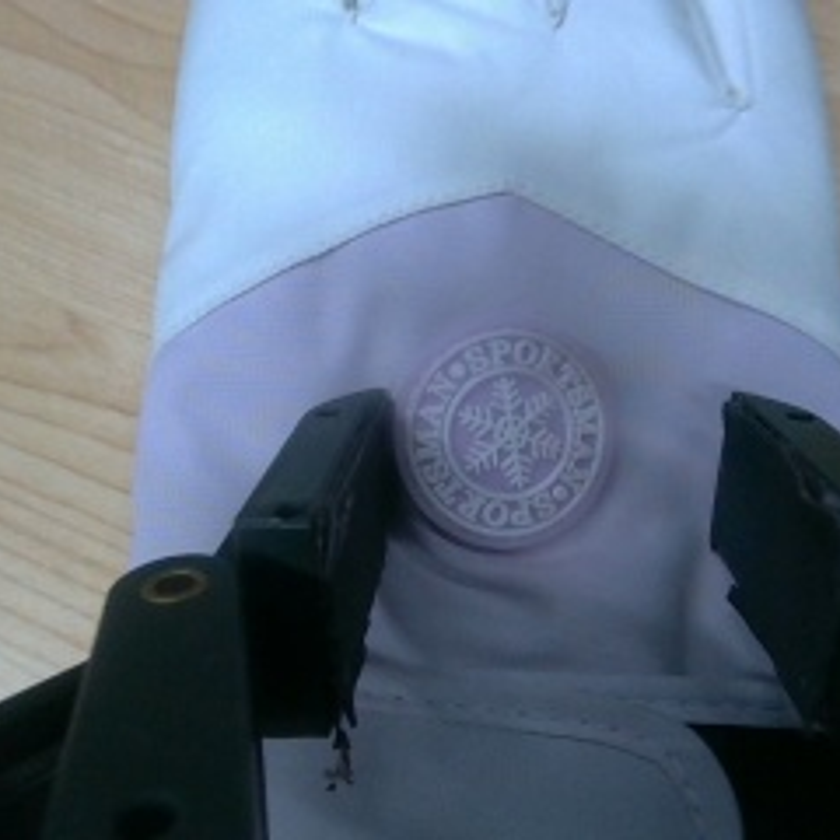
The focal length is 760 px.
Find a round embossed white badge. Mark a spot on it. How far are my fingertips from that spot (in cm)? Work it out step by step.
Where the fingertips would meet: at (537, 477), depth ≈ 11.2 cm
Round embossed white badge: at (502, 446), depth ≈ 9.8 cm
Ahead = object depth − fingertip depth = 9.8 − 11.2 = -1.4 cm
Right of the fingertips ≈ -0.6 cm
Down from the fingertips ≈ -0.5 cm
Straight-line distance = √(ahead² + right² + down²) = √((-1.4)² + (-0.6)² + (-0.5)²) = 1.6 cm
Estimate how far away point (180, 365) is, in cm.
10.2
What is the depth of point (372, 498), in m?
0.089
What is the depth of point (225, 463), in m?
0.101
